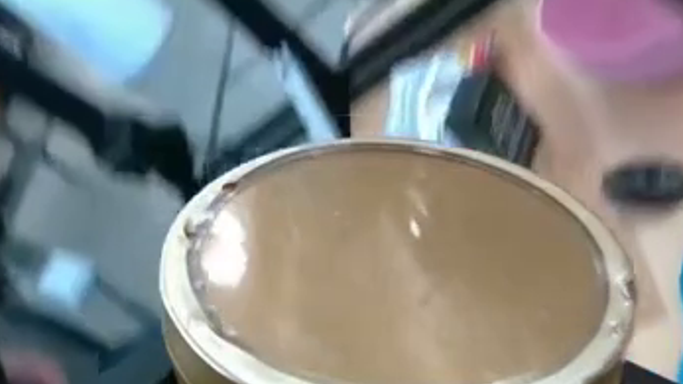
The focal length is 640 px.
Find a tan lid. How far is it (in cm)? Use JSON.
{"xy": [400, 286], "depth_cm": 8.0}
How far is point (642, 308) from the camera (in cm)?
39.6
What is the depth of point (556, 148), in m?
0.507
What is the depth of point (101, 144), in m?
0.769
